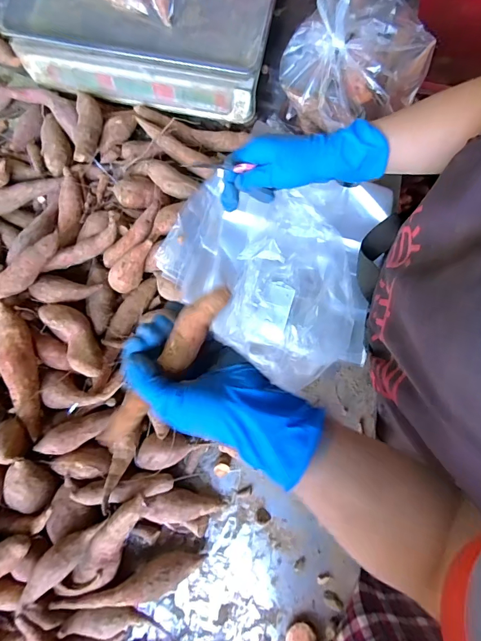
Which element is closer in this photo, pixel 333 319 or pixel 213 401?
pixel 213 401

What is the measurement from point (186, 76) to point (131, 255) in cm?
24.3

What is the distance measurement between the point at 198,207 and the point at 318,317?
0.684 feet

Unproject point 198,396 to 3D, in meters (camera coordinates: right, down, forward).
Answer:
(-0.030, 0.054, 0.307)

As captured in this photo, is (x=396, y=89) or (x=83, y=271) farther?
(x=83, y=271)

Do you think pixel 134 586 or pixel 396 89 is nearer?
pixel 396 89

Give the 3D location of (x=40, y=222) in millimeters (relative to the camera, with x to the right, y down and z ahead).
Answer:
(-255, -131, 505)

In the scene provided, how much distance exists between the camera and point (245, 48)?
45.0cm

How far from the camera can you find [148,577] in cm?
46.7

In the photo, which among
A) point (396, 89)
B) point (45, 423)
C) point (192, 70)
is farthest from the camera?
point (45, 423)

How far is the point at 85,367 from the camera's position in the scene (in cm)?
46.2

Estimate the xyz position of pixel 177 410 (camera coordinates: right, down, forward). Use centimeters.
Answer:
(-4.6, 6.4, 31.1)

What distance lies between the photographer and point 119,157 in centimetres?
52.3

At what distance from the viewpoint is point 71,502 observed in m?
0.481

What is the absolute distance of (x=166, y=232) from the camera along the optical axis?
1.614ft

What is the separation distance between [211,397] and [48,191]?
1.282ft

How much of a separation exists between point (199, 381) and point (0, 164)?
39.7cm

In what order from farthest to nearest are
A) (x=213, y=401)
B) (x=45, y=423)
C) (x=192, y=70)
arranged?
1. (x=45, y=423)
2. (x=192, y=70)
3. (x=213, y=401)

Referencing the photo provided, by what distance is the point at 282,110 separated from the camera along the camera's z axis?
525 millimetres

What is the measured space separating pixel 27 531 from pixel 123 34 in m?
0.596

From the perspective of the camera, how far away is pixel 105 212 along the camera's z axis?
50.6cm

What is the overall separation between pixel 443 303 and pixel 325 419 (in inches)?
5.52

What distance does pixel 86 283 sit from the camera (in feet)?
1.650
